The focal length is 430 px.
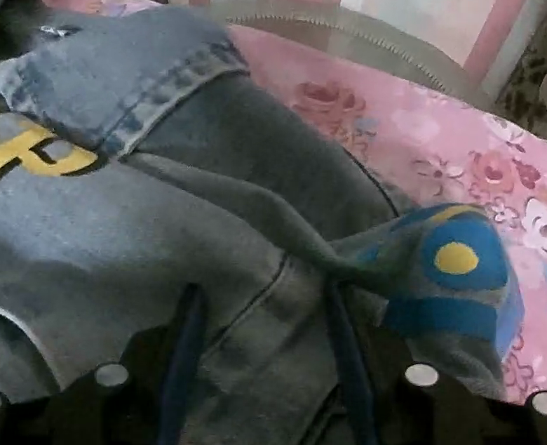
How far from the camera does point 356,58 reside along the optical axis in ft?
2.055

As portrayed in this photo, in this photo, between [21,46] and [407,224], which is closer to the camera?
[407,224]

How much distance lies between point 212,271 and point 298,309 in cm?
2.6

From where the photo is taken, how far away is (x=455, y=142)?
207 millimetres

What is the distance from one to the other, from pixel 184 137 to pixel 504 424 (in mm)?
124

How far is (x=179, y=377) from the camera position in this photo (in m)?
0.083

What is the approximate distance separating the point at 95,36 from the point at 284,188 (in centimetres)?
9.3

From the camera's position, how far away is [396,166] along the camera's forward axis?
7.63 inches

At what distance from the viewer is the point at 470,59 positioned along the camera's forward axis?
655 mm

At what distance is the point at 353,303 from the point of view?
0.109 meters

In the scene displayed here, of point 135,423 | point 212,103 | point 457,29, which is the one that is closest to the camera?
point 135,423

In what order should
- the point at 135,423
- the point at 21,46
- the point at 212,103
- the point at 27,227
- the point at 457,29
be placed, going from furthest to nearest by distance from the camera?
1. the point at 457,29
2. the point at 21,46
3. the point at 212,103
4. the point at 27,227
5. the point at 135,423

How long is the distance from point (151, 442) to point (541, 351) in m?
0.156

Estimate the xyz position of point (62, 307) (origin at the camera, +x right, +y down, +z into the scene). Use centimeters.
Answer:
(-5.6, 2.4, 10.4)

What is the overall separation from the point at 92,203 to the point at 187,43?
7.5 centimetres

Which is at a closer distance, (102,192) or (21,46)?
(102,192)

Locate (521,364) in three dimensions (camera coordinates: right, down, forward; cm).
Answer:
(9.8, 5.8, 14.5)

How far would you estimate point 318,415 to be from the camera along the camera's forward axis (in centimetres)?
10.4

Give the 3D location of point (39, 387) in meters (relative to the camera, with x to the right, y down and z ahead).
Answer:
(-0.061, 0.045, 0.097)

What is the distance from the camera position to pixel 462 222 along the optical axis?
4.59 inches

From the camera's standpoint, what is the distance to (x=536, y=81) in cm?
55.5

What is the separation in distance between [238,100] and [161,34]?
0.140ft
